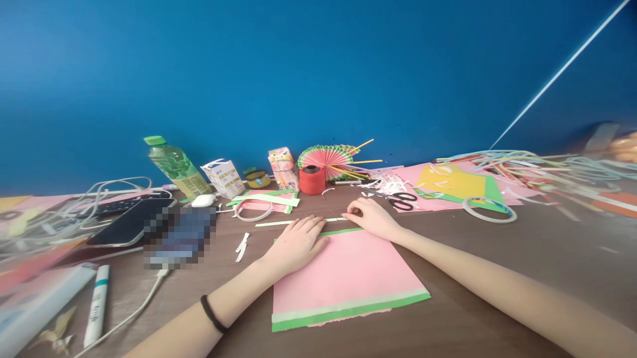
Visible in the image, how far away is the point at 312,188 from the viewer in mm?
409

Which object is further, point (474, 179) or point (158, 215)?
point (474, 179)

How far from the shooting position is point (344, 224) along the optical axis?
1.103ft

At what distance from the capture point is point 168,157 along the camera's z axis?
34.0 cm

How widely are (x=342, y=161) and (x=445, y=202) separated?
0.279 m

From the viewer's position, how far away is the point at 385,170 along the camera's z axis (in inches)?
20.41

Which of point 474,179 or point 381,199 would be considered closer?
point 381,199

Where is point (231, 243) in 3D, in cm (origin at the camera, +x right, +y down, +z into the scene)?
(-15.7, 16.1, 30.4)

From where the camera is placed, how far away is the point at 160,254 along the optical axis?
28.4 centimetres

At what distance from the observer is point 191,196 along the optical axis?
1.360 ft

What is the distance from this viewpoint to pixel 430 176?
47.1cm

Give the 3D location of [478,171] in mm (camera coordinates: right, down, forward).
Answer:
(496, -38, 477)

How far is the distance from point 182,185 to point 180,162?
8.2cm

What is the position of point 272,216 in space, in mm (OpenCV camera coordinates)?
(-94, 109, 367)

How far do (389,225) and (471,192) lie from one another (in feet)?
0.962

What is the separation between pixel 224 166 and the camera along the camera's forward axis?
37.0 centimetres

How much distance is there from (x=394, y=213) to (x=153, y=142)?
21.75 inches

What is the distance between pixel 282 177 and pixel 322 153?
143 millimetres

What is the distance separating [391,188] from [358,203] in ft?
0.491

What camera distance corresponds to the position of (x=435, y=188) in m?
0.426
